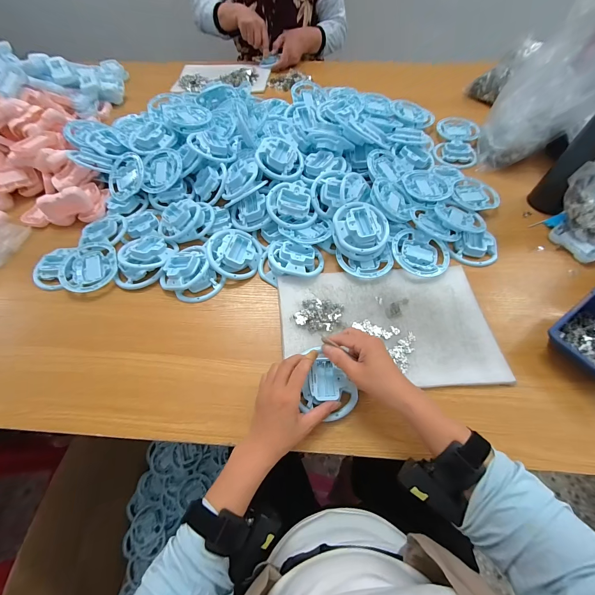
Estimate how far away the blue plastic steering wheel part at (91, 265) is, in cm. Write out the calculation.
Edges: (58, 270), (117, 269)
Actual size ≈ 11.2 cm
Size in the image = √((117 − 58)² + (270 − 269)²) = 59 px
Focal length ≈ 270 px
Depth = focal length × actual size / size in the image = 270 × 11.2 / 59 = 51.3 cm
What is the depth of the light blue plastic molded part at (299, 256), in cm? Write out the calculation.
Edges: (267, 256), (324, 260)
Actual size ≈ 10.4 cm
Size in the image = √((324 − 267)² + (260 − 256)²) = 57 px
Depth = focal length × actual size / size in the image = 270 × 10.4 / 57 = 49.3 cm
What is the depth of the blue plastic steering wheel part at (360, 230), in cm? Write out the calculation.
Edges: (360, 202), (360, 259)
Actual size ≈ 10.5 cm
Size in the image = 259 − 202 = 57 px
Depth = focal length × actual size / size in the image = 270 × 10.5 / 57 = 49.7 cm
